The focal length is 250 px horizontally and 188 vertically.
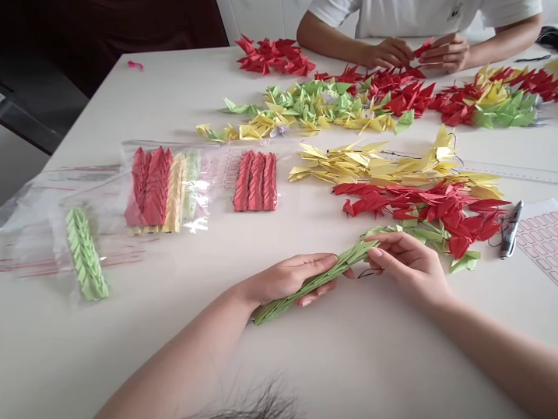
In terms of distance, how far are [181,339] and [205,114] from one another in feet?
1.98

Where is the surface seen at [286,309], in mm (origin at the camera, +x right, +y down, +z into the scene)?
(10, 165, 290)

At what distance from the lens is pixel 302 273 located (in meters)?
0.26

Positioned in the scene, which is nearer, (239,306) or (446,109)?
(239,306)

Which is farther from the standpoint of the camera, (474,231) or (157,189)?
(157,189)

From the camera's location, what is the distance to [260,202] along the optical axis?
16.26 inches

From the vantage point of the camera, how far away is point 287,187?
436mm

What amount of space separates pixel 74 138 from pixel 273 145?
0.45 m

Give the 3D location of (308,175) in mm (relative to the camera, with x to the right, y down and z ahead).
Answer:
(52, -76, 436)

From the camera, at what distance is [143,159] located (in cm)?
43.6

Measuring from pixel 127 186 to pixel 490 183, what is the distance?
58.3cm

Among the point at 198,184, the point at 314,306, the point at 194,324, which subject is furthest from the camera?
the point at 198,184

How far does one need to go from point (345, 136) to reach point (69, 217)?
0.51m

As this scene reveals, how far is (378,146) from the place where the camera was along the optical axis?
0.44m

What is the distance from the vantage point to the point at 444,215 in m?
0.33

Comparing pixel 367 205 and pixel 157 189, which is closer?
pixel 367 205

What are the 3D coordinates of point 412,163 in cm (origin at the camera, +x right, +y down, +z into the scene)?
(22.3, -10.1, 40.4)

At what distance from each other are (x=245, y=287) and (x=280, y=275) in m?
0.04

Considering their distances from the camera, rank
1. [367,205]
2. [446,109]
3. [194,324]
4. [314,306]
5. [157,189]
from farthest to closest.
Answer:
[446,109], [157,189], [367,205], [314,306], [194,324]

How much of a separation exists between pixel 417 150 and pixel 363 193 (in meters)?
0.18

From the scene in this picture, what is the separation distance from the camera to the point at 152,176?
41.2 centimetres

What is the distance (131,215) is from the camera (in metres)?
0.38

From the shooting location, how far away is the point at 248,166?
1.524 feet
